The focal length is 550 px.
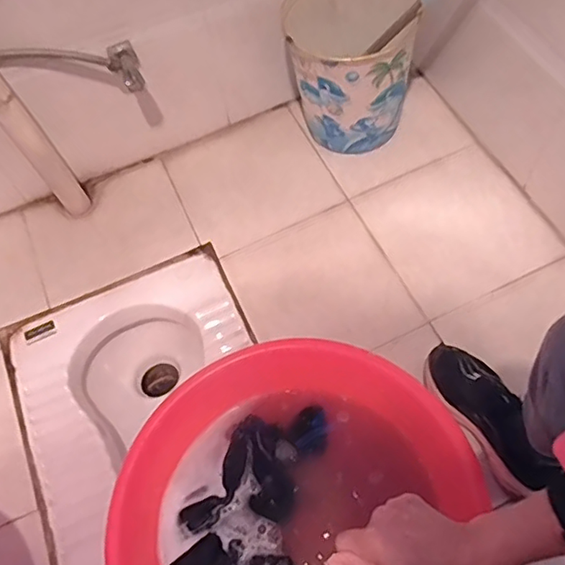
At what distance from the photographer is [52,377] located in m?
1.021

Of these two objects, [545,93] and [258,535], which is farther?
[545,93]

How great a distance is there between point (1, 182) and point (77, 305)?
1.022 ft

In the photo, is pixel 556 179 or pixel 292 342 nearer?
pixel 292 342

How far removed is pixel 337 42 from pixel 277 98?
0.668 ft

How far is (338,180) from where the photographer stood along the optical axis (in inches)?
46.13

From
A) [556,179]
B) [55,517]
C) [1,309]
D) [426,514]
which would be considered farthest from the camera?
[1,309]

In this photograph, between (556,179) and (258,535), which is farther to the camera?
(556,179)

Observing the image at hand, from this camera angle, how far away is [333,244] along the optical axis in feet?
3.586

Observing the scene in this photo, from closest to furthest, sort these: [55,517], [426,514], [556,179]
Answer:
1. [426,514]
2. [55,517]
3. [556,179]

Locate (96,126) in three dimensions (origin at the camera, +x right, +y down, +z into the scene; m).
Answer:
(-0.370, -0.311, 1.129)

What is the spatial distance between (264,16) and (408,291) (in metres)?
0.599

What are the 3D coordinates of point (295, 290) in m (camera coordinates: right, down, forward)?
(0.026, 0.016, 1.045)

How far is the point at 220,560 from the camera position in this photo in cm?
75.4

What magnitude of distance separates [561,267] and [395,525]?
73.1cm

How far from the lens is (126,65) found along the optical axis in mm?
1001

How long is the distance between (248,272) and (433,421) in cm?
48.7

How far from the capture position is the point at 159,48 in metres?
1.047

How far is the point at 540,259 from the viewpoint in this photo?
1.009 m

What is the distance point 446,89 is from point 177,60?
0.578m

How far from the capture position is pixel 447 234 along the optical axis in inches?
41.68

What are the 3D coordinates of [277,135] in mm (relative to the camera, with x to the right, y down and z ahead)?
(-11, -333, 1259)

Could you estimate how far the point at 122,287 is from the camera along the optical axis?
1.092 metres
